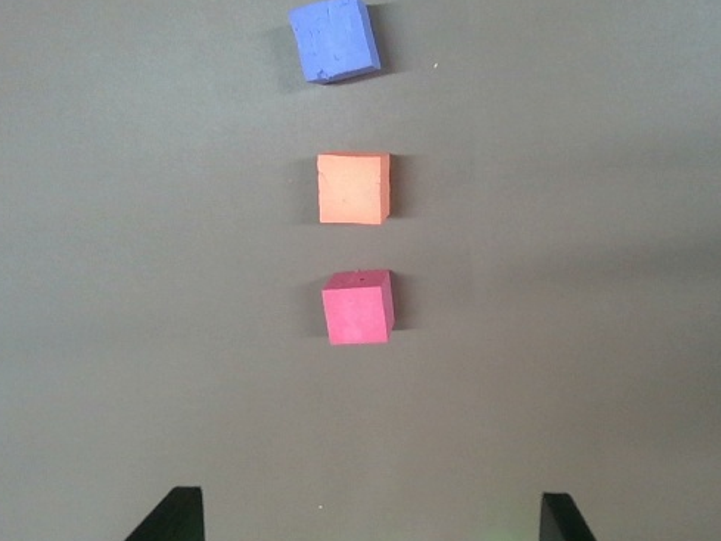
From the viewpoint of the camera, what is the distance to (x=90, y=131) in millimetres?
625

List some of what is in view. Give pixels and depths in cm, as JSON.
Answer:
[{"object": "orange block", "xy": [354, 187], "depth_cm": 53.4}, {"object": "purple-blue cube", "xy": [333, 39], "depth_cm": 50.3}, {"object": "pinkish-red cube", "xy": [357, 308], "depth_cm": 56.8}]

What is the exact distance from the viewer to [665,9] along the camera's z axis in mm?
499

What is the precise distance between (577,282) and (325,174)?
27.8 centimetres

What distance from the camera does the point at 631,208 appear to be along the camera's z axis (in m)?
0.55

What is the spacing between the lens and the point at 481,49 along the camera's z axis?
537 millimetres

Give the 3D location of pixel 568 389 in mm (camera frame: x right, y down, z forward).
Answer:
(231, 133, 610)

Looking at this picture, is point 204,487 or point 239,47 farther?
point 204,487

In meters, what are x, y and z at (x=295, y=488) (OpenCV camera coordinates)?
(-0.081, 0.274, 0.708)

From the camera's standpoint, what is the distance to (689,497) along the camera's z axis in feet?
2.04

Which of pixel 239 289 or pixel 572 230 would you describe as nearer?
pixel 572 230

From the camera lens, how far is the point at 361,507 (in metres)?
0.70

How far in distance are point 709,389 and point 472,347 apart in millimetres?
263

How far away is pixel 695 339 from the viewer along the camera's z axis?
57.1 centimetres

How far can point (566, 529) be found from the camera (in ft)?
0.40

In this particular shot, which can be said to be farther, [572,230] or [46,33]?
[46,33]

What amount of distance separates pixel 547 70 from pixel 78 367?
62.3 cm

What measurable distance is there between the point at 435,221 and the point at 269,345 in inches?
9.33
